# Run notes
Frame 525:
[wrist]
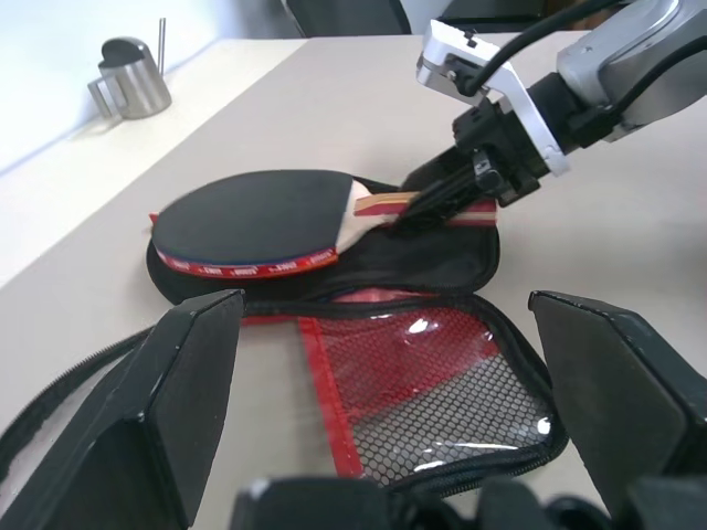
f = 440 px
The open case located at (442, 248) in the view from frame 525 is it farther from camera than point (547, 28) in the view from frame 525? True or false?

True

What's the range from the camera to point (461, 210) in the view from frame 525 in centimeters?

28.9

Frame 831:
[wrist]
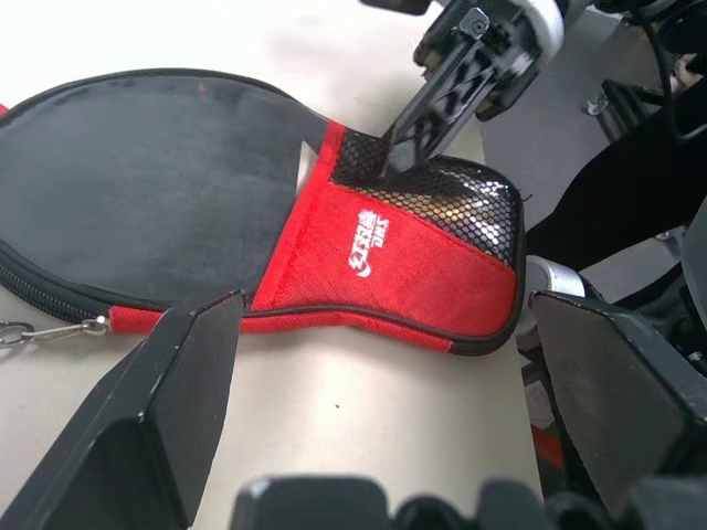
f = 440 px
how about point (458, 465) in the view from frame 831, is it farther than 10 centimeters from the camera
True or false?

True

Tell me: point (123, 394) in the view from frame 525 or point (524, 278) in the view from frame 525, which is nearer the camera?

point (123, 394) in the view from frame 525

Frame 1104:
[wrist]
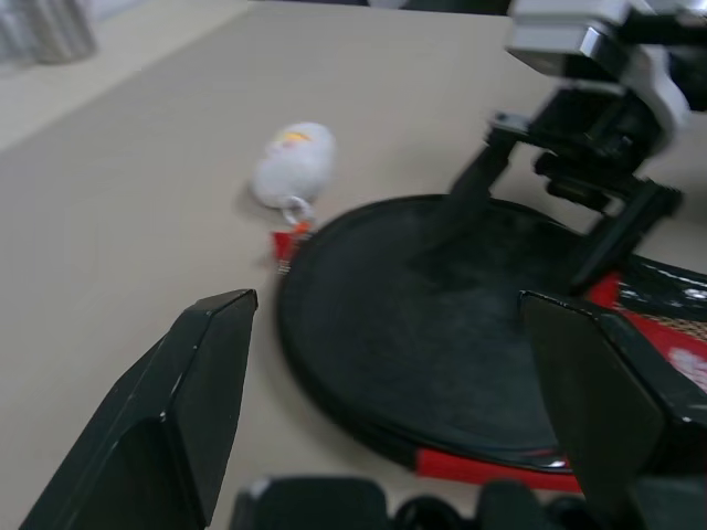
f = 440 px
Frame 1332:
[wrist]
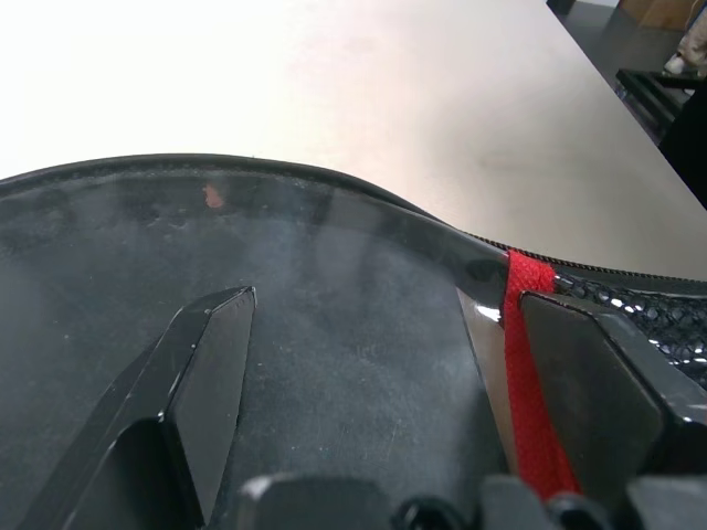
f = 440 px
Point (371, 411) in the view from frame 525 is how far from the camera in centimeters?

22.3

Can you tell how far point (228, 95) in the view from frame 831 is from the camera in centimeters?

24.7

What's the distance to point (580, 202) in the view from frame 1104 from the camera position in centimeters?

23.1

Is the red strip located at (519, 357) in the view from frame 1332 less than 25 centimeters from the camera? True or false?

True

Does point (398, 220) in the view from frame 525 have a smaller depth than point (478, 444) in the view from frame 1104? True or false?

False

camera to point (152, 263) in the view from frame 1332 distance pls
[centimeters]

12.3

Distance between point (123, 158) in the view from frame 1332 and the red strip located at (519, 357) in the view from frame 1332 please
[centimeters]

13.6

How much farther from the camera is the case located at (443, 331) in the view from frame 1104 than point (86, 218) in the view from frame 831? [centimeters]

3.6

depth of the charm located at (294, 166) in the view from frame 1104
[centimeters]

29.7

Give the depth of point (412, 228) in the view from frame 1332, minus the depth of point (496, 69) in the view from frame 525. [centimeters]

-9.4

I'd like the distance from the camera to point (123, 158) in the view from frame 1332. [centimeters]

14.4

